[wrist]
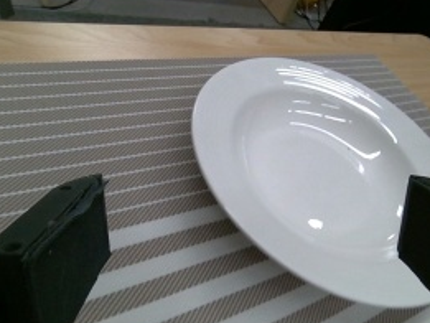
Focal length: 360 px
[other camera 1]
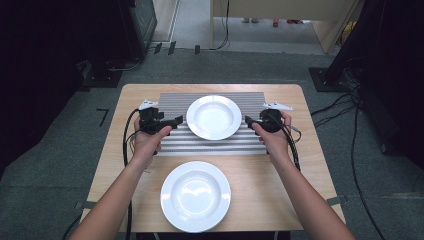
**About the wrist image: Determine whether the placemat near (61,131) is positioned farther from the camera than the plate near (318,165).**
No

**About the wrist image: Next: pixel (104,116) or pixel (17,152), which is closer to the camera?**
Pixel (17,152)

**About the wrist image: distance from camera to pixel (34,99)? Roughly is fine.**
Approx. 247 mm

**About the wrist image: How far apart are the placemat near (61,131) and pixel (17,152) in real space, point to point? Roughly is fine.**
Approx. 31 mm

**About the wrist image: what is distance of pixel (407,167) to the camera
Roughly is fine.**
Approx. 280 mm

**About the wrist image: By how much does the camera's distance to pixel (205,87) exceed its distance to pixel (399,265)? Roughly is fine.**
Approx. 34 mm

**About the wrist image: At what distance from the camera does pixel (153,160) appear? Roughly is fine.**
Approx. 244 mm

